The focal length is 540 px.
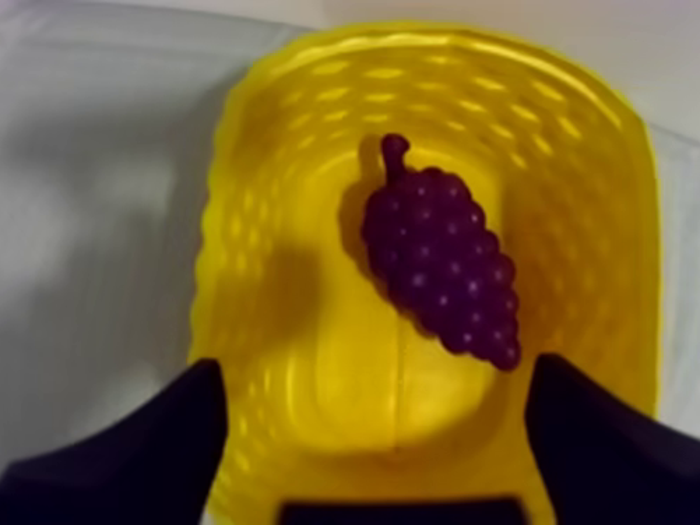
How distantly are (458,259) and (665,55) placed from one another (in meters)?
0.259

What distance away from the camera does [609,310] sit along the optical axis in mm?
227

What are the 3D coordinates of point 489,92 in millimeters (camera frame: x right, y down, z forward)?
(70, -86, 257)

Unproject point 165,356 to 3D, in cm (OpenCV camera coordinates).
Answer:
(-10.7, 5.4, 29.8)

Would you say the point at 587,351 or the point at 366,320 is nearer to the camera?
the point at 587,351

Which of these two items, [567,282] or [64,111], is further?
[64,111]

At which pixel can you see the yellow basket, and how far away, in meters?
[232, 210], 0.220 meters

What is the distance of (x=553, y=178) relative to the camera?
0.272 meters

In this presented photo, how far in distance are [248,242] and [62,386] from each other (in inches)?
6.30

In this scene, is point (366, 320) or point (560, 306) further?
point (366, 320)

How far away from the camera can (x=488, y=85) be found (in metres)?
0.250

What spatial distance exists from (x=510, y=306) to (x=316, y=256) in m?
0.113

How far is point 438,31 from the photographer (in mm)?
218

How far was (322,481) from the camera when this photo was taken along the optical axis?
0.279 m

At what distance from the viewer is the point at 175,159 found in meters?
0.316

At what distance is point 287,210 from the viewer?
0.303 meters

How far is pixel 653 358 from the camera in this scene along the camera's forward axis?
0.658 ft

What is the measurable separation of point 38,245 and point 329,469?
0.226 metres
